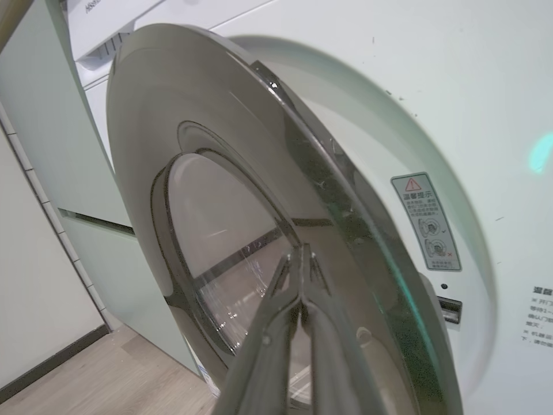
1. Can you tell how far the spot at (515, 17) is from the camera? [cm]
12.3 centimetres.
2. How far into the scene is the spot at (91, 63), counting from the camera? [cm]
40.0 centimetres.
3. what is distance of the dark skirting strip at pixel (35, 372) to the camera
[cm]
89.7 centimetres.
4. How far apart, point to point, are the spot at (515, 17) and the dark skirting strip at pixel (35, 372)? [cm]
131.8 centimetres.
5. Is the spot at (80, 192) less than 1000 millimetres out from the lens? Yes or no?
Yes.
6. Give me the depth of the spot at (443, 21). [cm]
14.3 centimetres.
